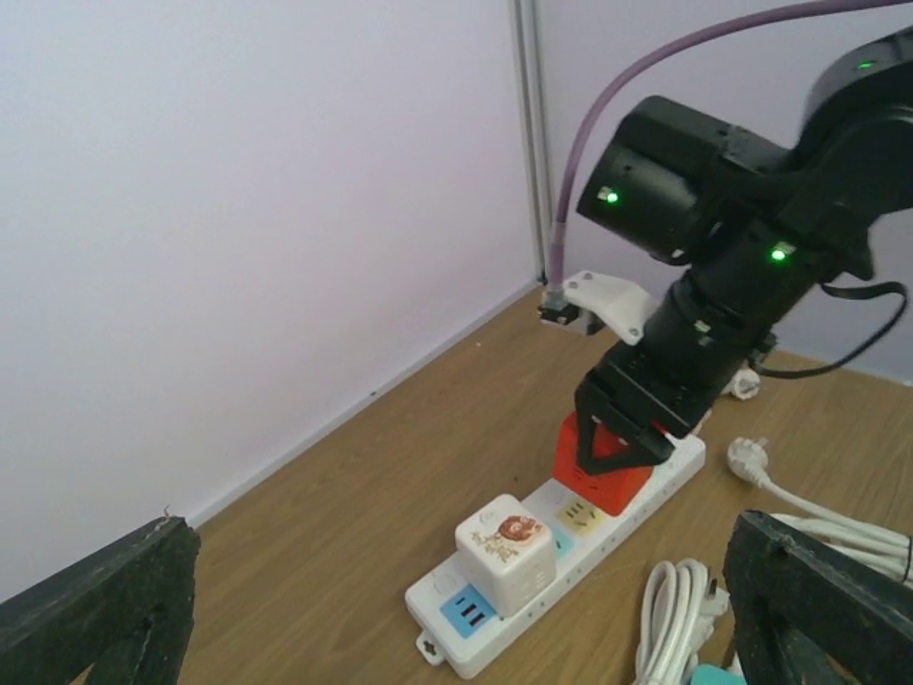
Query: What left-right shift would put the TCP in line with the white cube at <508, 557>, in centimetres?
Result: Close to 3.7 centimeters right.
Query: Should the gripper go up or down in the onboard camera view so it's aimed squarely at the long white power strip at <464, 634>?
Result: Looks like down.
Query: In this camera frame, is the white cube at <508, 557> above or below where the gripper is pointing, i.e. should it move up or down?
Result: Looks like down.
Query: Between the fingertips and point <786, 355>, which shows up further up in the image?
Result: Point <786, 355> is further up in the image.
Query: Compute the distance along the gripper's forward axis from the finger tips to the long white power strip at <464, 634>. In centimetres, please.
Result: Estimated 20.8 centimeters.
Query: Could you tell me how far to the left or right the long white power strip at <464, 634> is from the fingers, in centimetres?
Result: 0.6 centimeters right.
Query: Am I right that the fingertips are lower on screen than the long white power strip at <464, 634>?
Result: No.
